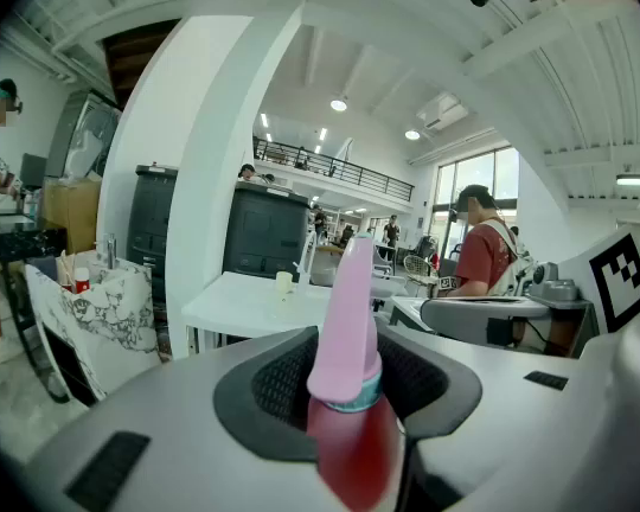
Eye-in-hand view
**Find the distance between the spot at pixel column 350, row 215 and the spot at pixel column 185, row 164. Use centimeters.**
692.3 cm

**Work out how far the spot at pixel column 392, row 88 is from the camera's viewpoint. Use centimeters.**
381.2 cm

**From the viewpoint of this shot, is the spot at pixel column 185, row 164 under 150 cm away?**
yes

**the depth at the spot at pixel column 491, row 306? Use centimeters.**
9.1 cm

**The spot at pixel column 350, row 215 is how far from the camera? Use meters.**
7.206 m

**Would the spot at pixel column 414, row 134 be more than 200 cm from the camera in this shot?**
yes

